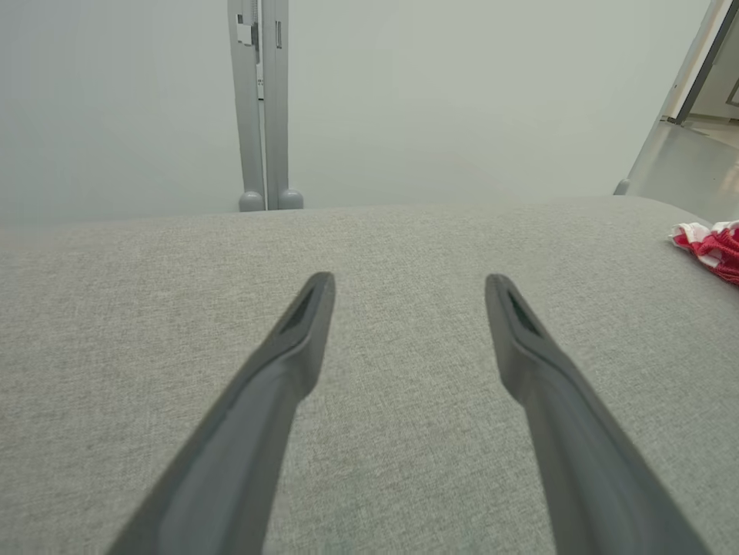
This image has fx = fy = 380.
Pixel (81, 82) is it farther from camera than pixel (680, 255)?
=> yep
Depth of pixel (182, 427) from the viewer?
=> 17.6 cm
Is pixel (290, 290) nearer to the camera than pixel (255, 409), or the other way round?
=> pixel (255, 409)
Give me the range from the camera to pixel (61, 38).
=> 46.3 cm
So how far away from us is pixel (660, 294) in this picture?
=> 30.4 cm
